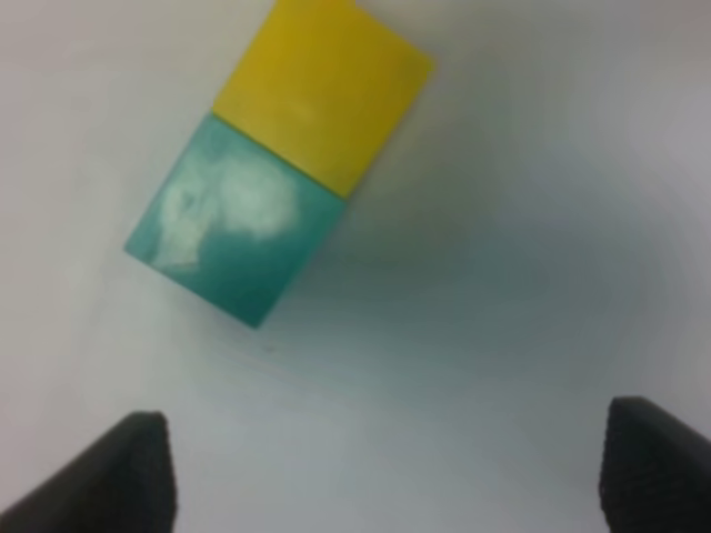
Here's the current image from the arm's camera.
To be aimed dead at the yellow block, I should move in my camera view up.
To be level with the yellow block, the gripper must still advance 9 centimeters.
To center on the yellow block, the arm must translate left.
